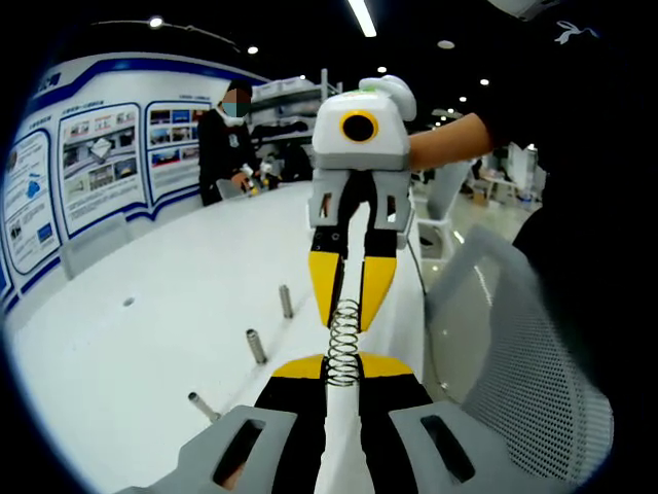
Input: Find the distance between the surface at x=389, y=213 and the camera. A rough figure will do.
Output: 0.16 m.
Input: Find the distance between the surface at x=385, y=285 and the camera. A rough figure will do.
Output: 0.13 m.
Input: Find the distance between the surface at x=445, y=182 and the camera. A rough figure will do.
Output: 1.16 m.
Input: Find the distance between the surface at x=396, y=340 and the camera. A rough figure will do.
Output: 0.29 m.
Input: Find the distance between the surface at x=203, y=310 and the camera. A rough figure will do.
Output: 0.34 m.
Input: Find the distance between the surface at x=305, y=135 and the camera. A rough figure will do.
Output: 2.18 m.
